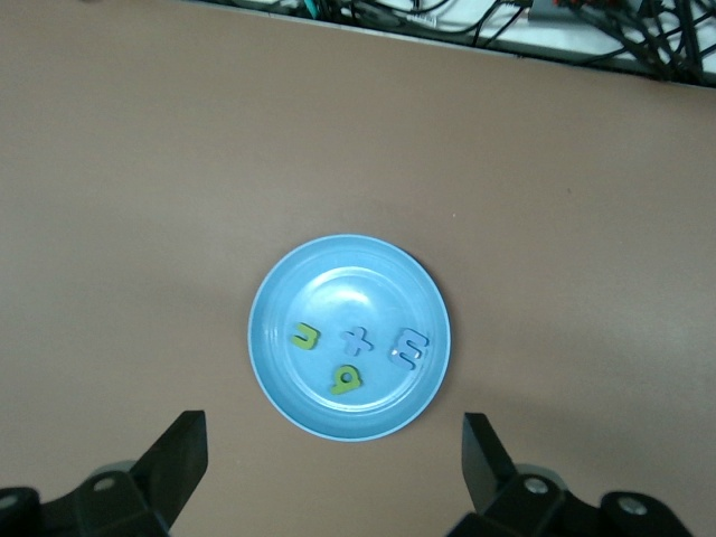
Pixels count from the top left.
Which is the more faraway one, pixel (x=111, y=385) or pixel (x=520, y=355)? Pixel (x=111, y=385).
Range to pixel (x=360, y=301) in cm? 43.9 centimetres.
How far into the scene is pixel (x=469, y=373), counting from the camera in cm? 42.2 centimetres.
